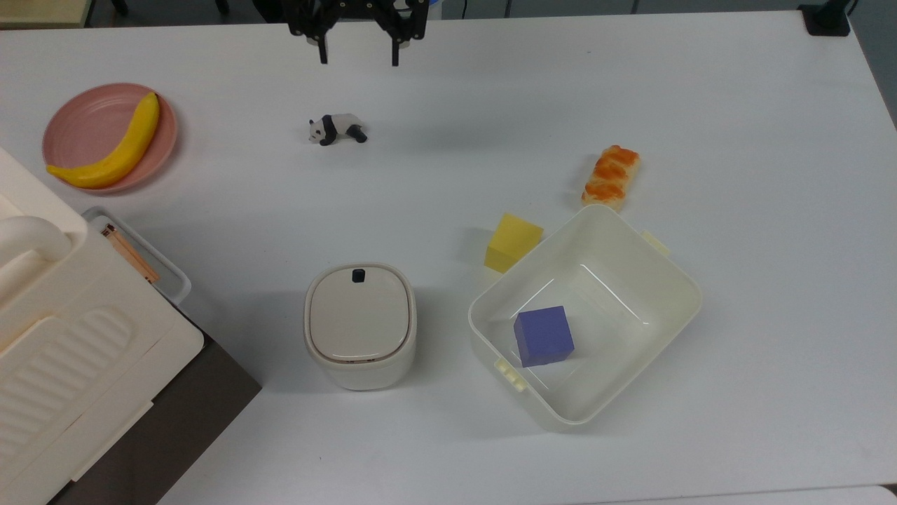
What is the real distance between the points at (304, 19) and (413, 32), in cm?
11.2
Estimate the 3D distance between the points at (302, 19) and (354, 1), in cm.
6.8
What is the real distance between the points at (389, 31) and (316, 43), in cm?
8.2
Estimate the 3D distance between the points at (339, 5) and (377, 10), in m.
0.036
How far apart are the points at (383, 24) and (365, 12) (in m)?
0.025
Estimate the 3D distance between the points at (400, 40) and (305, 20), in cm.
9.8
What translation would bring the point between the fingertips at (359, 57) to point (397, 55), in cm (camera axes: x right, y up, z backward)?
4.4, -0.1, 1.2
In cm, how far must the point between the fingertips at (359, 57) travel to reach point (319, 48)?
4.8
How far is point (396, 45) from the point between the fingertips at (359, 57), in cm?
5.1
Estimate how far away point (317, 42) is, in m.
0.658
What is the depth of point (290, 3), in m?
0.601
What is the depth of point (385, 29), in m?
0.629
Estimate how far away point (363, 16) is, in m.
0.621
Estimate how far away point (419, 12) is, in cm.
61.7
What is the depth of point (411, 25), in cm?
64.0
